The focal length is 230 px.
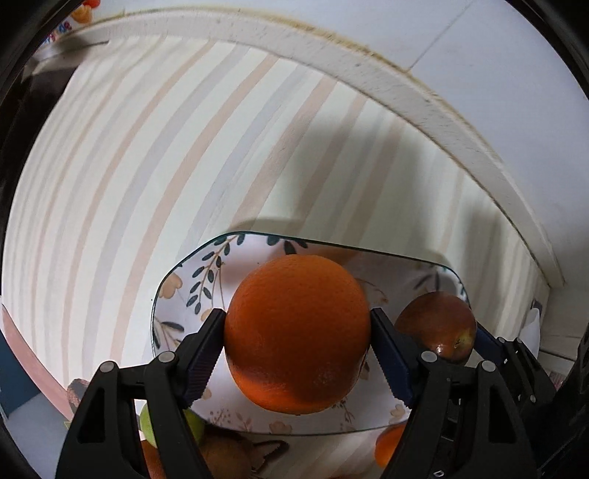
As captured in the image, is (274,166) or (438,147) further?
(438,147)

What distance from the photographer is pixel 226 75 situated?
6.29 inches

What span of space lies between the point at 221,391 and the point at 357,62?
30.1cm

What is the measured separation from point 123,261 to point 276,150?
0.516 feet

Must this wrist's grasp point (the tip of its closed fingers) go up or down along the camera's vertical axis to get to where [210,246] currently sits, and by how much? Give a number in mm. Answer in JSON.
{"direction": "up", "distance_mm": 37}

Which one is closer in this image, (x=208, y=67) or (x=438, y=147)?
(x=208, y=67)

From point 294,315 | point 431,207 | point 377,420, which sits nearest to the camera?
point 294,315

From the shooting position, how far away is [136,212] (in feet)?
0.49

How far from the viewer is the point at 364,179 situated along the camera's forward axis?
0.18 metres

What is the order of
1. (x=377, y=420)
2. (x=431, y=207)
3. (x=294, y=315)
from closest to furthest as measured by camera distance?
(x=294, y=315) < (x=377, y=420) < (x=431, y=207)

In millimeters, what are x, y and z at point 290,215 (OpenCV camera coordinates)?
(-4, -26, 168)

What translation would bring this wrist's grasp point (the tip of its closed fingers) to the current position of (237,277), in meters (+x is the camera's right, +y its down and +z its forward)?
(-0.040, -0.016, 0.020)

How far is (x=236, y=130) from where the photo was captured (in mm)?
162

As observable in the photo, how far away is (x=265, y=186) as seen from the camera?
16.6 centimetres

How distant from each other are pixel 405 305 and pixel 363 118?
17.2 centimetres

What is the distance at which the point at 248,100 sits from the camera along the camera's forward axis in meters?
0.16

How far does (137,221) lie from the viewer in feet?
0.49

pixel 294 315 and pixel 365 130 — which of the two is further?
pixel 365 130

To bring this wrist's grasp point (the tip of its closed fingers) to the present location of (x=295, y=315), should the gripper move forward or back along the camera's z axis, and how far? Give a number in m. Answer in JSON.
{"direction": "back", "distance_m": 0.042}

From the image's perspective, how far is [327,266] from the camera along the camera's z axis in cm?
10.6

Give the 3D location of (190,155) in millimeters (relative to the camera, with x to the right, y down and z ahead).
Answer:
(-86, -76, 157)

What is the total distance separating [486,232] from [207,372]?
0.30 m

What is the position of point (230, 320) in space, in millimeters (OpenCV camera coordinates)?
(-30, 32, 96)

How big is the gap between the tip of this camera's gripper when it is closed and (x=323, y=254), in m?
0.04

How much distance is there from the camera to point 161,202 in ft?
0.50

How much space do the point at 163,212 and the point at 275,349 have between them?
137 mm

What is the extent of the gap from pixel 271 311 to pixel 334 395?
51mm
